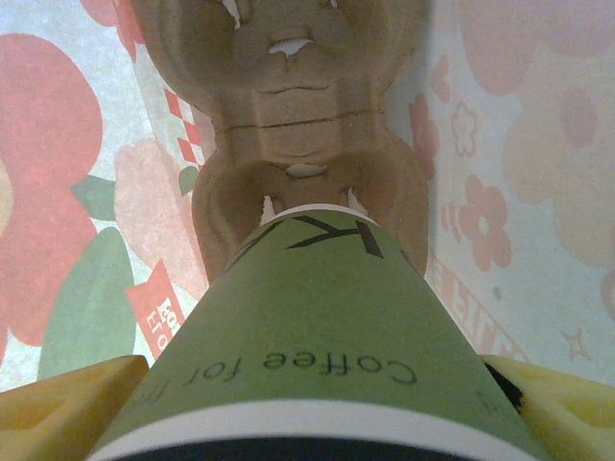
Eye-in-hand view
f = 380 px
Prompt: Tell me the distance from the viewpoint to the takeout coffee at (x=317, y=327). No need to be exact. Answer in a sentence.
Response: Seen from the camera, the takeout coffee at (x=317, y=327) lies at a depth of 6 cm.

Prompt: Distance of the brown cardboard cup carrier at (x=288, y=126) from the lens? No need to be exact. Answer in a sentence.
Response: From the viewpoint of this photo, the brown cardboard cup carrier at (x=288, y=126) is 16 cm away.

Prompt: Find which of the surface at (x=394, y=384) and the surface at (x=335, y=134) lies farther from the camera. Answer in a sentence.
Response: Of the two, the surface at (x=394, y=384) and the surface at (x=335, y=134), the farther is the surface at (x=335, y=134).

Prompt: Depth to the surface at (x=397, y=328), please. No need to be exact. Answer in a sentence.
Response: The camera sees the surface at (x=397, y=328) at a depth of 7 cm.

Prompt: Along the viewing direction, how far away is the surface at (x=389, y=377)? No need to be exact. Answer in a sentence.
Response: The distance between the lens and the surface at (x=389, y=377) is 6 cm.

